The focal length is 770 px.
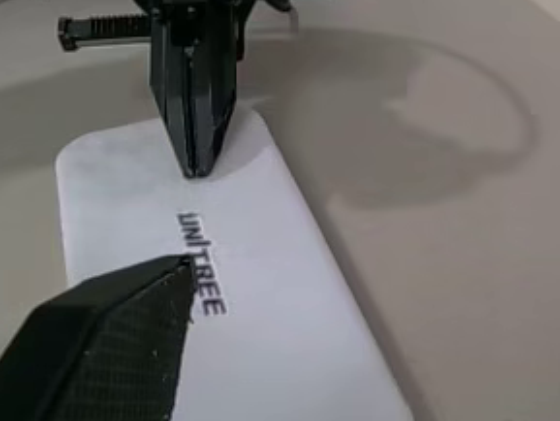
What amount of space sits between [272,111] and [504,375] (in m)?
0.186

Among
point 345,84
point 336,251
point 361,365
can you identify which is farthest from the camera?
point 345,84

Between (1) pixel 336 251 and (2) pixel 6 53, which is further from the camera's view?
(2) pixel 6 53

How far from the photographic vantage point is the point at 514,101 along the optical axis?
1.204 ft

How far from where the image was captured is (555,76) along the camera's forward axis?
381mm

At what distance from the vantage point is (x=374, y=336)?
26.5 centimetres

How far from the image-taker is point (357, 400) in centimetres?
22.6

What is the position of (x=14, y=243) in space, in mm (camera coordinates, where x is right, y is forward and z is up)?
(-104, 324, -13)

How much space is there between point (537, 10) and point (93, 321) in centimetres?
42.2

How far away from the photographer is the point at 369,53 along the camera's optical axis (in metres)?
0.414

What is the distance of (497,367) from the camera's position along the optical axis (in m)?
0.245

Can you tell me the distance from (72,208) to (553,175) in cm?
19.7

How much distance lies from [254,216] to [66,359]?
0.223m

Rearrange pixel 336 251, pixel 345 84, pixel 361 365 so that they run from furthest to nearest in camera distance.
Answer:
pixel 345 84
pixel 336 251
pixel 361 365

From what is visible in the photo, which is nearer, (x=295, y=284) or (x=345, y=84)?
(x=295, y=284)

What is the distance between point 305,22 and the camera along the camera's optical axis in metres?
0.448

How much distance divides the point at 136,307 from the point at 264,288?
18.2cm

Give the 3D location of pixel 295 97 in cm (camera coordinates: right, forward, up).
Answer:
(0.9, 38.6, 5.6)

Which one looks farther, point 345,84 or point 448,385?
point 345,84

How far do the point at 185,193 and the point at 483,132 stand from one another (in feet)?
0.462

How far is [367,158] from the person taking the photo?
34.3 cm

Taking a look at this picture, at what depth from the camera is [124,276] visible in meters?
0.092

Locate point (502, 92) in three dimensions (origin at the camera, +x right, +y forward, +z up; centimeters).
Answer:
(11.2, 37.4, 5.9)
